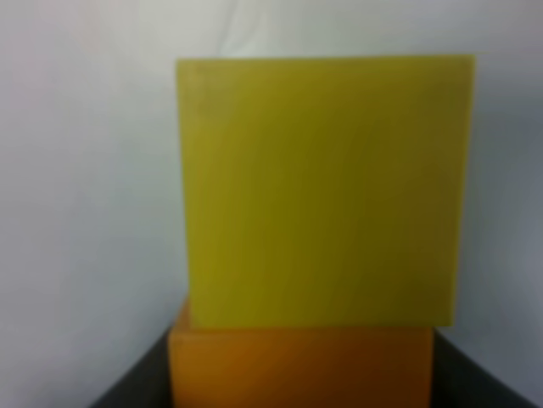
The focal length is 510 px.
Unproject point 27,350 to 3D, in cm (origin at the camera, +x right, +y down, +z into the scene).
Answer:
(-6.2, 3.7, 13.3)

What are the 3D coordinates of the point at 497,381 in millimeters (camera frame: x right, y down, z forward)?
(44, 34, 100)

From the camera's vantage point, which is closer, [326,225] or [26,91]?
[326,225]

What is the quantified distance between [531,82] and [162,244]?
9.7 centimetres

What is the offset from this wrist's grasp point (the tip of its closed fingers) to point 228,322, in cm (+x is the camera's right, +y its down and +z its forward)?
(-1.2, -0.9, -2.5)

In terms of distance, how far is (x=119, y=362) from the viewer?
109 mm

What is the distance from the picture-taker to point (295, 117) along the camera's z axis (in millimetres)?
84

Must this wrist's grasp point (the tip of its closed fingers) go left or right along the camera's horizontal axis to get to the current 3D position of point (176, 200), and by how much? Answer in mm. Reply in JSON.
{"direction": "left", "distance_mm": 27}

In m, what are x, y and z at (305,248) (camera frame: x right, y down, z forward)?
(0.006, 0.007, 0.091)

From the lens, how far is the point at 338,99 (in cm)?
8.4

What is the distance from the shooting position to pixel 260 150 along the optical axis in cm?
8.6

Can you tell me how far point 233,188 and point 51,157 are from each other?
58mm

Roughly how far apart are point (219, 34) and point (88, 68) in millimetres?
31

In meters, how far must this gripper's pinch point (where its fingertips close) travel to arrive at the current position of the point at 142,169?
0.05

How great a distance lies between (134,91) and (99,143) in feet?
0.05

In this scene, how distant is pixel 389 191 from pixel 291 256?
2.0 cm

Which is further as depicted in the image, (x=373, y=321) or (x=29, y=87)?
(x=29, y=87)

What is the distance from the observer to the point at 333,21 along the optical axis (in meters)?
0.12

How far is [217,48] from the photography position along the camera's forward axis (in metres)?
0.12

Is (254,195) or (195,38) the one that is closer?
(254,195)

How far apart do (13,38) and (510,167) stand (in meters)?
0.12

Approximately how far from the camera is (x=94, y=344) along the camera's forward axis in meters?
0.10

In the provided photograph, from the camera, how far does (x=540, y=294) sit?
0.13m

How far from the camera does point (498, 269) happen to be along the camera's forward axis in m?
0.13
